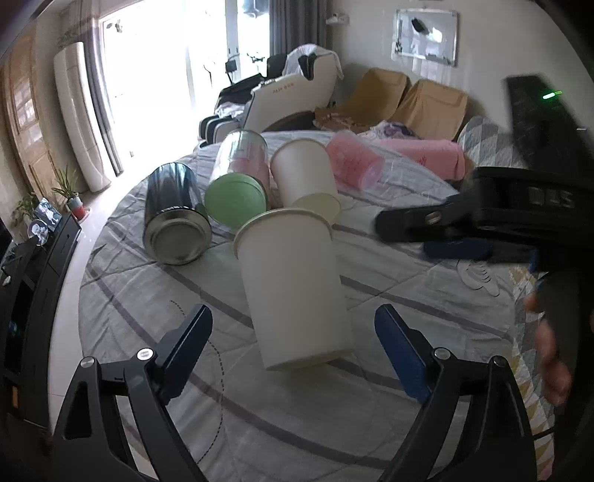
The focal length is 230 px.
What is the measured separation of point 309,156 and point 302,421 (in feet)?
0.76

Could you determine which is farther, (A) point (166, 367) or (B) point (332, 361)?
(B) point (332, 361)

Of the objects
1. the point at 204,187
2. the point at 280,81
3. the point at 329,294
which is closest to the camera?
the point at 329,294

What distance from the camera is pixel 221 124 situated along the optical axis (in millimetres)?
1463

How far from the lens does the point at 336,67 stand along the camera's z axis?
1.55m

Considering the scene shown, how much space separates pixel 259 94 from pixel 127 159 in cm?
197.2

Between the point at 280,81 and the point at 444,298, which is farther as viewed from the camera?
the point at 280,81

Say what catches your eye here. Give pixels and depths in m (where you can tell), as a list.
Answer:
- green-bottomed clear cup (237, 185)
- pink pillow (427, 152): 0.812 m
- massage chair (289, 96): 1.458 m
- dark cabinet (33, 281)
- pink cup (352, 163): 0.263 m
- striped bedspread (385, 278): 0.185 m

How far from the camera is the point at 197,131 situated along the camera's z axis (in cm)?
235.1

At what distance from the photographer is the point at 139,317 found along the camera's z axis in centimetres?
15.5

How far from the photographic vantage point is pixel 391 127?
3.705 ft

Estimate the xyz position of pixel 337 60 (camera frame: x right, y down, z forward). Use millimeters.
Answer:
(401, -1619, 1505)

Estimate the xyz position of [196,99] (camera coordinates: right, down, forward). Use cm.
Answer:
(-109.9, -165.9, 208.1)

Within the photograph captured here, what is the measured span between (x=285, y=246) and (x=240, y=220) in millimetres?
116

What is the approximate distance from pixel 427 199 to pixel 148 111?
3040 millimetres

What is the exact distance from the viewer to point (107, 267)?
191 mm

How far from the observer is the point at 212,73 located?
1.95 metres

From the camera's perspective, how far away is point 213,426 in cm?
10.2
